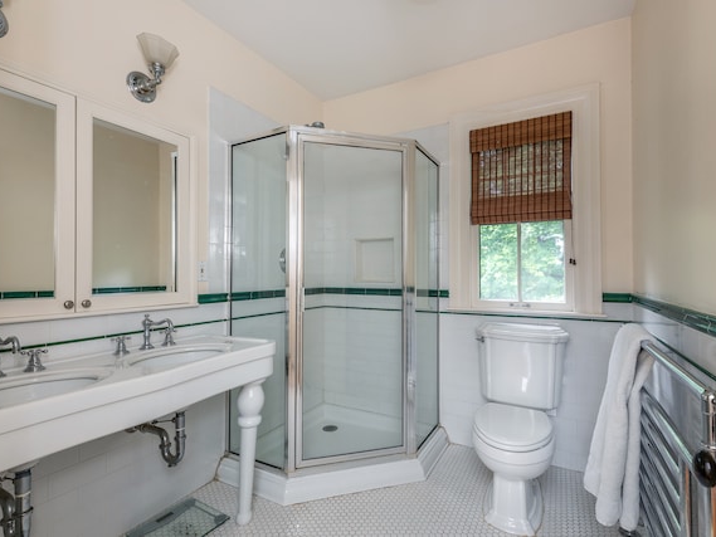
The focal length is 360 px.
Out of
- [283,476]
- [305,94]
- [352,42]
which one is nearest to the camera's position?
[283,476]

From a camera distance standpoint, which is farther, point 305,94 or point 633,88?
point 305,94

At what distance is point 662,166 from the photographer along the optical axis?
134 centimetres

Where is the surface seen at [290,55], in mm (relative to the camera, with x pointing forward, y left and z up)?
(2314, 432, 1356)

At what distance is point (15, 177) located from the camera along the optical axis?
130 centimetres

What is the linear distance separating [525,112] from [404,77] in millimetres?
869

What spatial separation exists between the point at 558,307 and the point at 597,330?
8.8 inches

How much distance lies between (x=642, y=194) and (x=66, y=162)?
246 cm

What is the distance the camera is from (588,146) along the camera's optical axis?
1990mm

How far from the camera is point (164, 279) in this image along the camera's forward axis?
5.79 feet

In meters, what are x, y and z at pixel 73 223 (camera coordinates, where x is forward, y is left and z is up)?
(1.42, 1.10, 0.17)

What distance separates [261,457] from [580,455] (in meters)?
1.79

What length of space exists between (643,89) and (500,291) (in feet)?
4.03

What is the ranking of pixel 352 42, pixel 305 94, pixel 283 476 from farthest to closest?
pixel 305 94 > pixel 352 42 > pixel 283 476

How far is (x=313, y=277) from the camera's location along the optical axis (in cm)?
210

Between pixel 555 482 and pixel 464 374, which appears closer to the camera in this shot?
pixel 555 482

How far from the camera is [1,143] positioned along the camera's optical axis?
50.0 inches

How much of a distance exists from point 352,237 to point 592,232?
1391 millimetres

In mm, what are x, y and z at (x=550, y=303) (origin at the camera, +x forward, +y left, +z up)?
(2107, -1138, -209)

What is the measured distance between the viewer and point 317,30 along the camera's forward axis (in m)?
2.08

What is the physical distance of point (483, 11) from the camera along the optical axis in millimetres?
1892

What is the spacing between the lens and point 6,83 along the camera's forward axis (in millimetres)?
1261

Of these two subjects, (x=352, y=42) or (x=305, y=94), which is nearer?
(x=352, y=42)
